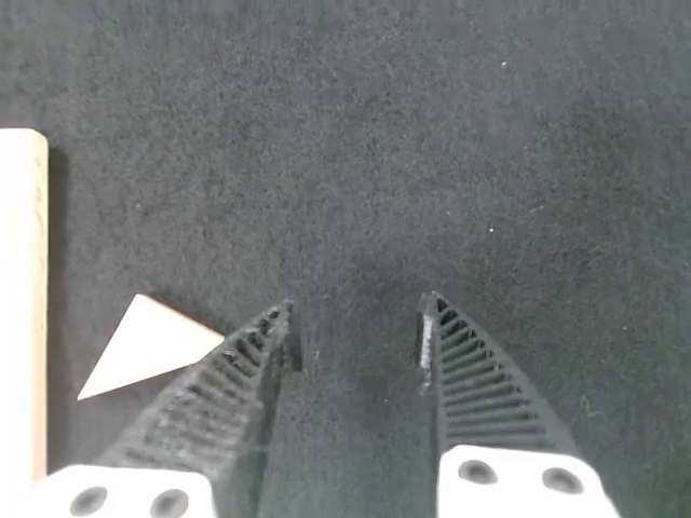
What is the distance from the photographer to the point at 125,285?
6.29 inches

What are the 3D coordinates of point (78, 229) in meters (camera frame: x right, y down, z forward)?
(-0.086, -0.007, 0.162)

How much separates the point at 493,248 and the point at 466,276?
0.046 ft

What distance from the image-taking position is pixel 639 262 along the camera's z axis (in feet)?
0.56

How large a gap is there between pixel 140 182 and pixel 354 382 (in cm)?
9.8

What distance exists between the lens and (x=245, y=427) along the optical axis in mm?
88

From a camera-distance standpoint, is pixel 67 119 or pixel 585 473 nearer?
pixel 585 473

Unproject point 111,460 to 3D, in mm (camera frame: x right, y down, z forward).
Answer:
(-37, 34, 80)

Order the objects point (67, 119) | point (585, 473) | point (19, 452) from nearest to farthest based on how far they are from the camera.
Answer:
1. point (585, 473)
2. point (19, 452)
3. point (67, 119)

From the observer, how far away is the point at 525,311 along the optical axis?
0.17 metres

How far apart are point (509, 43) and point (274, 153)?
0.316ft

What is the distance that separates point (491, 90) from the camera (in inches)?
7.04

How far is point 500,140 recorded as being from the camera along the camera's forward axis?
0.18 m

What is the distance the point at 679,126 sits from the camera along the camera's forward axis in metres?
0.18

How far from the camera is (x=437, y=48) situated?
0.592 feet

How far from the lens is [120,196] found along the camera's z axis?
165mm

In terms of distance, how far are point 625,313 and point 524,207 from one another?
0.162 ft

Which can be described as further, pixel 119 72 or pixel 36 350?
pixel 119 72

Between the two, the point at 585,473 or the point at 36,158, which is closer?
the point at 585,473

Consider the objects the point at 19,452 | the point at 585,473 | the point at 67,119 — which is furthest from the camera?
the point at 67,119

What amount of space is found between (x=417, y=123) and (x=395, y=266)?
0.05 meters

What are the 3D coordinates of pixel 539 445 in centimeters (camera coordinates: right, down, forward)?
(3.4, 3.3, 8.4)

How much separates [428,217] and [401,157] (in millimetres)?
24
